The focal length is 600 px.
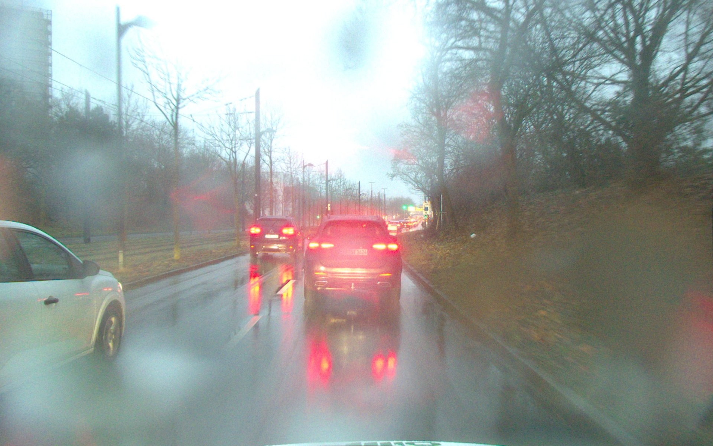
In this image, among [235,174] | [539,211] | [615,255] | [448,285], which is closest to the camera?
[615,255]

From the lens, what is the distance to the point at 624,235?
10440mm

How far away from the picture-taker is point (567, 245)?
11820mm

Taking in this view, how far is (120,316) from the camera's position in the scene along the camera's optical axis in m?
5.75

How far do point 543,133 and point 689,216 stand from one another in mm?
12245

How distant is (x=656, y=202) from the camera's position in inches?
440

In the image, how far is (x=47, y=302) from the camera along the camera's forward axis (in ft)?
16.0

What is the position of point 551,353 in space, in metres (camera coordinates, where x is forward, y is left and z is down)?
(6.28, -1.98, 1.34)

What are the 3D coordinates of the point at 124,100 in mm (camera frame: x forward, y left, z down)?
(39872, 15803, -7536)

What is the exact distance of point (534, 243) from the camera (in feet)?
44.0

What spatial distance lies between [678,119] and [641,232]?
4025 millimetres

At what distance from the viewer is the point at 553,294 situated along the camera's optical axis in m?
9.40

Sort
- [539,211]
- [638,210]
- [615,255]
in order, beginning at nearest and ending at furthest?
1. [615,255]
2. [638,210]
3. [539,211]

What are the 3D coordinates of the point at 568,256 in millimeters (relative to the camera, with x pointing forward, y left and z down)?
(11190, -3849, 665)

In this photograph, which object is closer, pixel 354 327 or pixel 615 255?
pixel 615 255

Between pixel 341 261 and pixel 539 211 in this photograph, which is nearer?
pixel 341 261

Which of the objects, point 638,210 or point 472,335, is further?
point 638,210

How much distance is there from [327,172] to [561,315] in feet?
14.9

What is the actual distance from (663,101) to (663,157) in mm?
1116

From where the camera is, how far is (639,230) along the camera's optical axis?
33.4ft

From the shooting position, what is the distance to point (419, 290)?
1044cm

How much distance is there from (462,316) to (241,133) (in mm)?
21906

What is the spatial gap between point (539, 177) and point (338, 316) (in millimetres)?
16648
